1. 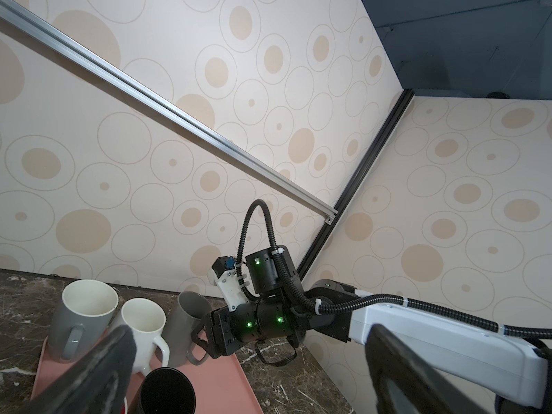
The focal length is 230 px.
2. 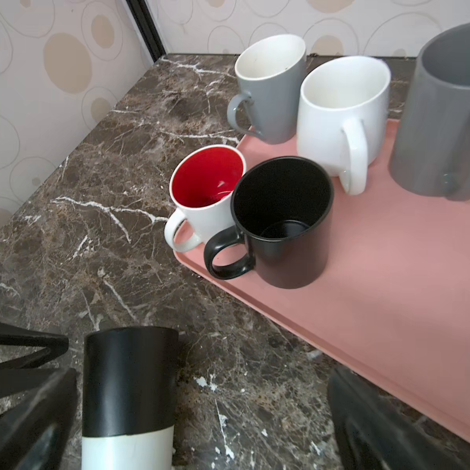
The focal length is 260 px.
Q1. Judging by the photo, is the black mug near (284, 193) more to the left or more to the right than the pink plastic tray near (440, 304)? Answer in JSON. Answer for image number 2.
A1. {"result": "left"}

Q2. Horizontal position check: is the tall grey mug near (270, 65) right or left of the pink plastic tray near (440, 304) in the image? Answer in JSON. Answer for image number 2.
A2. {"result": "left"}

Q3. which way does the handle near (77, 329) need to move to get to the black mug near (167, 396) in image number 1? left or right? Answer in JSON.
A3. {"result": "right"}

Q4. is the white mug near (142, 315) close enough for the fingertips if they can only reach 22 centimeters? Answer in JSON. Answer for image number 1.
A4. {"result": false}

